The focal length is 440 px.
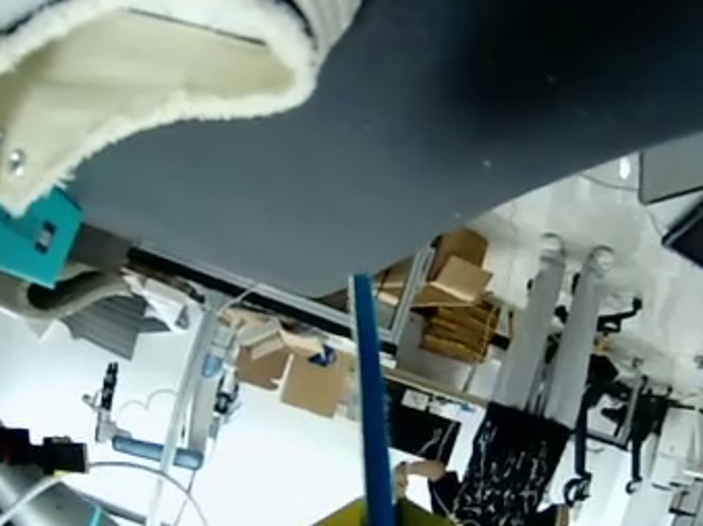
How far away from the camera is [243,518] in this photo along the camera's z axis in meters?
2.854

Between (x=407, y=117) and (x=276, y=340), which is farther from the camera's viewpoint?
(x=276, y=340)

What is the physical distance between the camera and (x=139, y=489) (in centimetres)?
266.6

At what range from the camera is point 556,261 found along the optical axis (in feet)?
5.888

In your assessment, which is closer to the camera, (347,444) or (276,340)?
(276,340)

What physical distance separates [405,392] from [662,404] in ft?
8.143

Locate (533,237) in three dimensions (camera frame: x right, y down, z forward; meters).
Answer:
(0.817, -0.137, 1.846)

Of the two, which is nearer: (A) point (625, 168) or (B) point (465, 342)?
(A) point (625, 168)

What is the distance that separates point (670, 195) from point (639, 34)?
856 mm

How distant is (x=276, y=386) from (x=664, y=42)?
1958 mm

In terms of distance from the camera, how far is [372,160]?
24.9 centimetres

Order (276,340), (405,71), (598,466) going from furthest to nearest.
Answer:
(598,466) > (276,340) > (405,71)

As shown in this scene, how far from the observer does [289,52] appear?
11.1cm

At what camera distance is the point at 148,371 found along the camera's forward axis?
9.719 feet

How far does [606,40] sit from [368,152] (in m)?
0.148

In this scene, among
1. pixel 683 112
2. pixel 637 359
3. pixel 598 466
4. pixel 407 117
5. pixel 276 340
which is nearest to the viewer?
pixel 683 112

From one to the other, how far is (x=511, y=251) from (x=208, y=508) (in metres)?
2.786

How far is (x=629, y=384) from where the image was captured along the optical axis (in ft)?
9.305

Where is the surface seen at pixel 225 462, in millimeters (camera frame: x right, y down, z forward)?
(-970, 1459, 2904)

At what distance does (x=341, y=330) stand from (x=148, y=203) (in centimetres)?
99.6

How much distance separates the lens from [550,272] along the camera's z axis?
5.811 feet

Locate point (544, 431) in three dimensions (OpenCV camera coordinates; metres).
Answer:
(0.718, 0.609, 1.410)

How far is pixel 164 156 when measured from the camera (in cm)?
33.7
